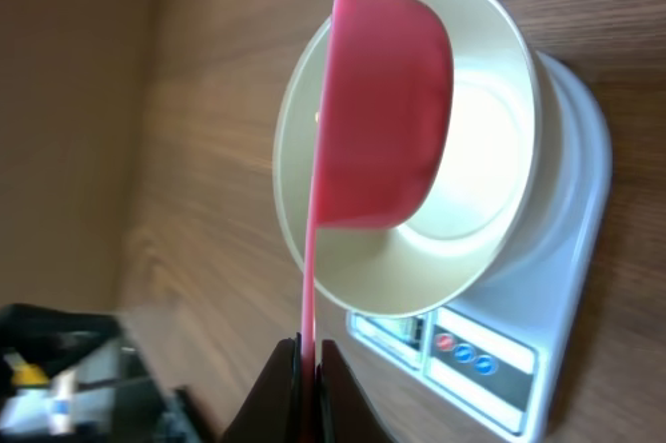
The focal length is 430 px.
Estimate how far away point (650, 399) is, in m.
0.204
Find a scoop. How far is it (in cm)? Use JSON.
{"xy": [389, 60], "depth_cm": 9.5}
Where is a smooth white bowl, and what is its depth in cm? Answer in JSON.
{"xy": [391, 271], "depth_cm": 25.6}
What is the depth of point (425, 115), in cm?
9.8
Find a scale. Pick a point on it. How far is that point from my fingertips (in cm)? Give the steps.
Where the fingertips would meet: at (308, 361), depth: about 9.5 cm
Scale: at (481, 348), depth: about 25.3 cm
Forward = object depth - fingertip depth = 25.3 - 9.5 = 15.8 cm
Right of the fingertips: about 10.1 cm
Down from the fingertips: about 5.1 cm
Total distance = sqrt(forward^2 + right^2 + down^2) = sqrt(15.8^2 + 10.1^2 + 5.1^2) = 19.4 cm
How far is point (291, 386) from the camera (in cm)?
7.0
